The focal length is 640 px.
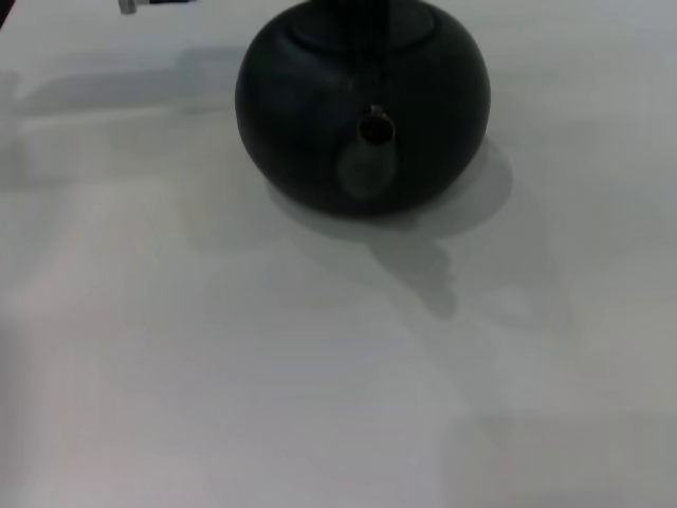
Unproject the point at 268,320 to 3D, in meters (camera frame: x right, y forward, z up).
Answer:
(-0.033, 0.275, -0.028)

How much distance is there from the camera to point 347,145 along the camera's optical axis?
26.0 centimetres

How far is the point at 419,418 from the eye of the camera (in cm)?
23.7

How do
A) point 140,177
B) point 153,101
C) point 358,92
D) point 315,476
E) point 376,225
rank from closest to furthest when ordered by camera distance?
point 315,476, point 358,92, point 376,225, point 140,177, point 153,101

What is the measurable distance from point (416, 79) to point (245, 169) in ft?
0.40

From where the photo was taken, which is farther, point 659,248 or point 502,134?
point 502,134

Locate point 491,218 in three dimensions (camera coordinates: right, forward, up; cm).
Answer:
(7.3, 32.1, 1.9)

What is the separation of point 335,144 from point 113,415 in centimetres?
14.0

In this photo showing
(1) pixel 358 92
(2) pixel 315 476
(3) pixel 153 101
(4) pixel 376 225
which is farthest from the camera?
(3) pixel 153 101

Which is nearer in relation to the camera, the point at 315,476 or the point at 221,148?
the point at 315,476

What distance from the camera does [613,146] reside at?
1.194ft

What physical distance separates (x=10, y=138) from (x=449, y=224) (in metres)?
0.27

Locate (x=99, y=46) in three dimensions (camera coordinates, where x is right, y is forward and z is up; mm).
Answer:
(-184, 485, 157)

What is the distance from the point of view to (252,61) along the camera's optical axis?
0.30 m

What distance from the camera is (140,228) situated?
1.064 ft

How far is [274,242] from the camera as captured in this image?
1.027 ft

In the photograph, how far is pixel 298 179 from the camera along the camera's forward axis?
300mm

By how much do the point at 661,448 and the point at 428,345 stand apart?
0.09 m

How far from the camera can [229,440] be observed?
0.23 metres

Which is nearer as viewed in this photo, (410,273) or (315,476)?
(315,476)

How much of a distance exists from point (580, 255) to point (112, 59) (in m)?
0.35

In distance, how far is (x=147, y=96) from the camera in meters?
0.42

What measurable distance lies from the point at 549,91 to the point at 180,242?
25.3cm
